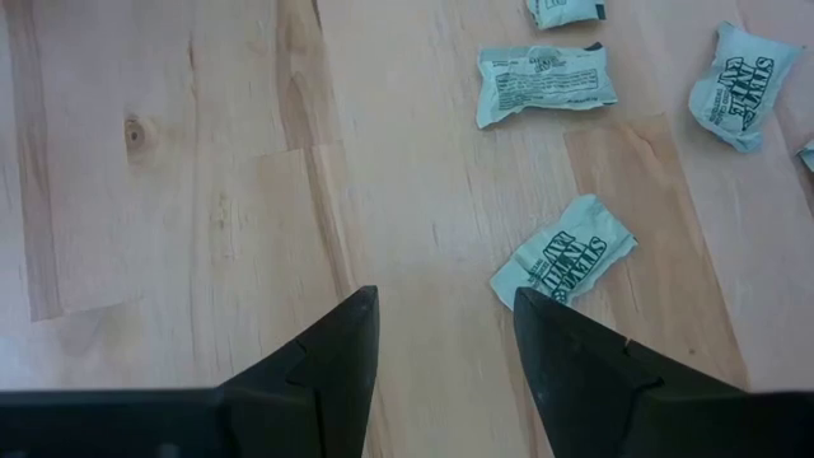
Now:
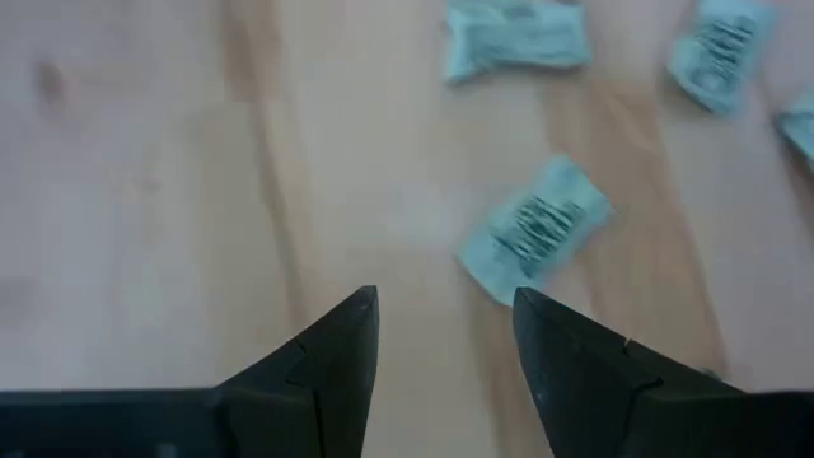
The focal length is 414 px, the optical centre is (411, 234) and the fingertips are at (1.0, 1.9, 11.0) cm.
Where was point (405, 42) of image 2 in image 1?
[442, 92]
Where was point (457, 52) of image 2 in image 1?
[489, 101]
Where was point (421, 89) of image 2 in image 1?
[457, 135]
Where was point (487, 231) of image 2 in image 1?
[518, 264]
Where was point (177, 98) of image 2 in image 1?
[241, 144]
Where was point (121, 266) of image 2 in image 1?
[197, 290]
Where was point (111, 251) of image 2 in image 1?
[188, 277]
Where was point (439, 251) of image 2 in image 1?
[474, 281]
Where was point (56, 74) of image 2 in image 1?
[140, 124]
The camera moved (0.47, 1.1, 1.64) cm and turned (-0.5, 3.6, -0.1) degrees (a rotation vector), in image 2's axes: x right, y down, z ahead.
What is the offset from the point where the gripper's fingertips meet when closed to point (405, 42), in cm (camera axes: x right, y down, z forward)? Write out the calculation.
Match in image 1: (442, 92)
Lens distortion: small
Corrected for the turn = (442, 92) rotated by (0.5, -3.6, 0.1) degrees = (416, 88)
Shift in y = 88 - 42 = 46 px
Pixels from centre = 88 - 234 = -146 px
Depth = (focal length * move down - pixels from centre * move ahead) / shift = (414 * 1.1 - (-146) * 1.64) / 46 = (455.4 - (-239.44)) / 46 = 694.84 / 46 = 15.1 cm
Right of the camera = (x - centre x) * depth / focal length = (405 - 411) * 15.1 / 414 = -0.2 cm
Down from the camera = (y - centre y) * depth / focal length = (42 - 234) * 15.1 / 414 = -7.0 cm
Offset = (right, down, depth) - fingertips = (-0.2, -7.0, 15.1) - (1.0, 1.9, 11.0) = (-1.2, -8.9, 4.1) cm
Is that point where the fingertips would close? no
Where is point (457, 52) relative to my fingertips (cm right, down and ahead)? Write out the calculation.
Match in image 1: (489, 101)
Lens distortion: small
Corrected for the turn = (489, 101) rotated by (0.5, -3.6, 0.1) degrees = (463, 98)
Shift in y = 98 - 52 = 46 px
Pixels from centre = 98 - 234 = -136 px
Depth = (focal length * move down - pixels from centre * move ahead) / shift = (414 * 1.1 - (-136) * 1.64) / 46 = (455.4 - (-223.04)) / 46 = 678.44 / 46 = 14.7 cm
Right of the camera = (x - centre x) * depth / focal length = (457 - 411) * 14.7 / 414 = 1.6 cm
Down from the camera = (y - centre y) * depth / focal length = (52 - 234) * 14.7 / 414 = -6.5 cm
Offset = (right, down, depth) - fingertips = (1.6, -6.5, 14.7) - (1.0, 1.9, 11.0) = (0.6, -8.4, 3.7) cm
Is that point where the fingertips would close? no
